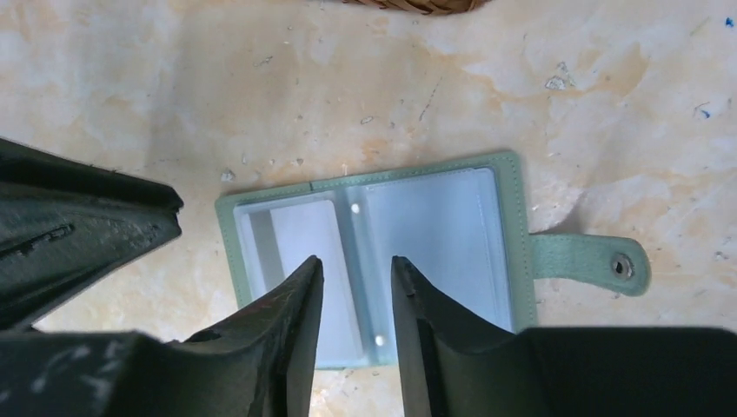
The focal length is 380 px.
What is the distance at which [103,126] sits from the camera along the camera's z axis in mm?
222

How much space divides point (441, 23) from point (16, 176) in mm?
182

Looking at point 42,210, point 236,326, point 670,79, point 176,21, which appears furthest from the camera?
point 176,21

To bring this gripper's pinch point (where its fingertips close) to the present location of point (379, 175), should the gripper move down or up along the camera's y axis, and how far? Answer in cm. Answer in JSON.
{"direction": "up", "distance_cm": 3.8}

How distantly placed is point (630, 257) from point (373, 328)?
123 millimetres

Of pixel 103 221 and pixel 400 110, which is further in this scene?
pixel 400 110

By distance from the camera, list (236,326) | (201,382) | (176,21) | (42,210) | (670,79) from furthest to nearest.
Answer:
(176,21) > (670,79) > (42,210) > (236,326) > (201,382)

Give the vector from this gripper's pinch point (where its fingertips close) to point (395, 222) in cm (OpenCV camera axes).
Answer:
(1.7, -1.5, 3.5)

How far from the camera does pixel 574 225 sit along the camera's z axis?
17.1 centimetres

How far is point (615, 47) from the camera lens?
15.4 cm

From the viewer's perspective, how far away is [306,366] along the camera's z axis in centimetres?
10.9

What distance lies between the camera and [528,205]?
17.4 cm

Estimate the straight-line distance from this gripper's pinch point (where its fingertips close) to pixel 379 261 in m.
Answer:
0.041

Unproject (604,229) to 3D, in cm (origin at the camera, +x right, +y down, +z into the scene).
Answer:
(10.6, 0.8, 16.8)

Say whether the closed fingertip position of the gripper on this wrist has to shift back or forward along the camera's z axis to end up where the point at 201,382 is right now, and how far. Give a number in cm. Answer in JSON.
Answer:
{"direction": "back", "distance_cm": 10.2}

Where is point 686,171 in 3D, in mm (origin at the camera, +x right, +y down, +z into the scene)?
(134, -17, 156)

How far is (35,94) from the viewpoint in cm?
23.0

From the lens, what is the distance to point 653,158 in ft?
0.520

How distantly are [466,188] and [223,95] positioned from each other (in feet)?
0.445

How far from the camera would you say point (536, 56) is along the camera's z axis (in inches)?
6.37

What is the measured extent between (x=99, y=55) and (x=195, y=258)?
0.129 meters

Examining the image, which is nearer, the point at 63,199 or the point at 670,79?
the point at 63,199

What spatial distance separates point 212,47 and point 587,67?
181 millimetres

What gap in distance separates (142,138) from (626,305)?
0.883 feet

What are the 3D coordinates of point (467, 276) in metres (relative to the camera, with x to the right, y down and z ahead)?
(0.048, 0.032, 0.182)

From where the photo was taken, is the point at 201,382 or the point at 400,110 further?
the point at 400,110

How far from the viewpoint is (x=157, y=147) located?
0.707ft
